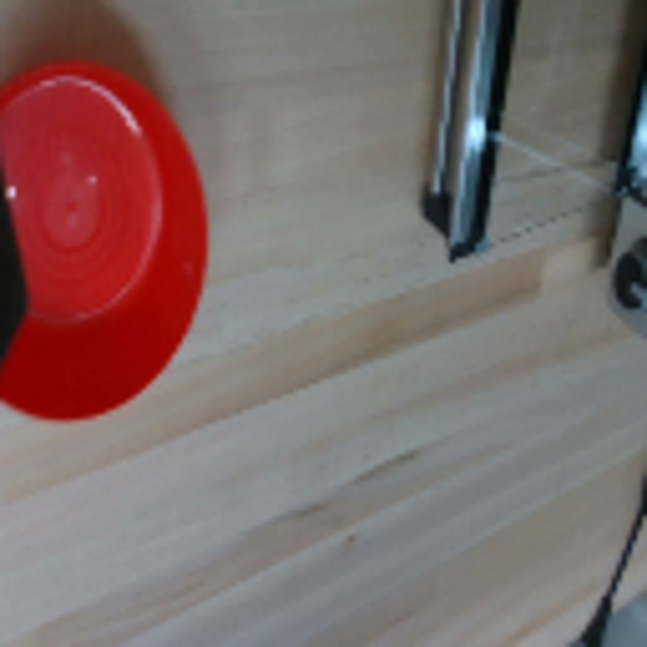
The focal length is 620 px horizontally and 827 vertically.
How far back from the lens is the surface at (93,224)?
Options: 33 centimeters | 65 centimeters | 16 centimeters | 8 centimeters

33 centimeters

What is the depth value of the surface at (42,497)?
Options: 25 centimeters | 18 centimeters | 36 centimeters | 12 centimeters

36 centimeters

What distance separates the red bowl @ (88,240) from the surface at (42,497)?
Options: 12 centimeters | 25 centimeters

12 centimeters

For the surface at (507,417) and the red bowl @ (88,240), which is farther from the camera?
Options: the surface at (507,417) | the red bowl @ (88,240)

the surface at (507,417)

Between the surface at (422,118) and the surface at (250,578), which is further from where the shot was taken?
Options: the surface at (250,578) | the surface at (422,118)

the surface at (250,578)

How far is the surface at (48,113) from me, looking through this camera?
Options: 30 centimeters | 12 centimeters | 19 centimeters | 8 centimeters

30 centimeters

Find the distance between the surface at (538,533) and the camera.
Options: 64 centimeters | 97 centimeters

64 centimeters

